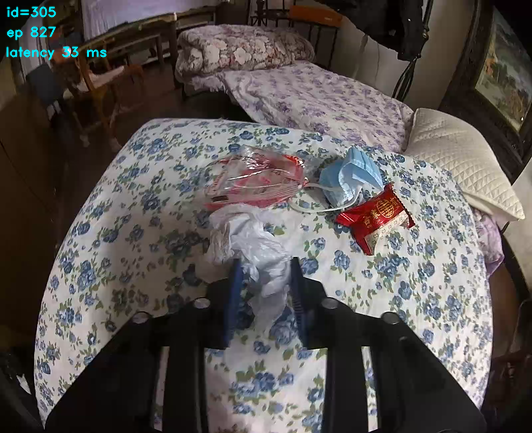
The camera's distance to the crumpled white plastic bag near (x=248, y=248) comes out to 4.5 inches.
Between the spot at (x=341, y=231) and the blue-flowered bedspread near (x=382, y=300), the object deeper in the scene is the spot at (x=341, y=231).
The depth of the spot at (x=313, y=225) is 6.2 inches.
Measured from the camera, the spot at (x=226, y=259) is 4.6 inches away.
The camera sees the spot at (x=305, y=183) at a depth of 6.5 inches.
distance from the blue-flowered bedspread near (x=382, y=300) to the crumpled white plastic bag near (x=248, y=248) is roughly 4.2 inches
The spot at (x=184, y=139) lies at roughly 8.1 inches from the camera.
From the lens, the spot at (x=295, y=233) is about 6.1 inches away.
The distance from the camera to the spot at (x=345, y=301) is 4.9 inches.
